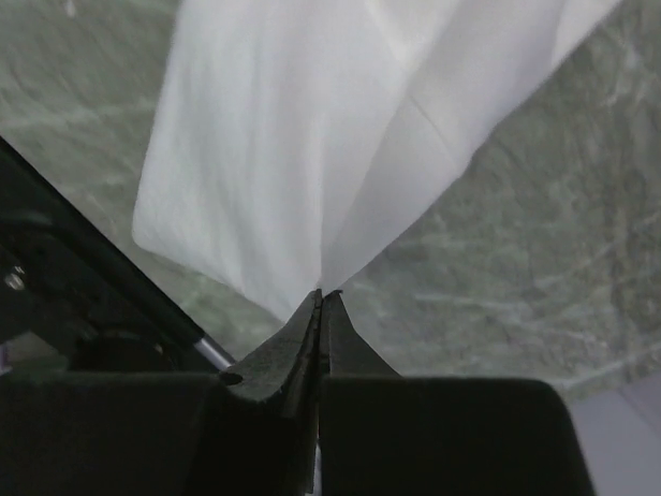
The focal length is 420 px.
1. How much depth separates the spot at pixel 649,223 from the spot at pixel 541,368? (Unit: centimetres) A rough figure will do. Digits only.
8
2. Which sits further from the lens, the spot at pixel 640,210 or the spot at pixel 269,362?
spot at pixel 640,210
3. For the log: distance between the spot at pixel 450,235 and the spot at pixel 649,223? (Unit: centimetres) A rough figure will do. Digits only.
13
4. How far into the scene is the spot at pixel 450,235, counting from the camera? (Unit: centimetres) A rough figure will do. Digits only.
26
